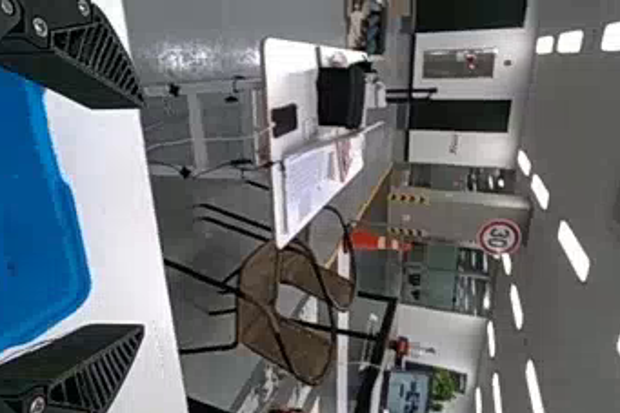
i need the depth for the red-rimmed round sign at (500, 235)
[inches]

I'd estimate 178.6 inches.

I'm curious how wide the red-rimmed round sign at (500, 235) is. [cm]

About 44.6 centimetres.

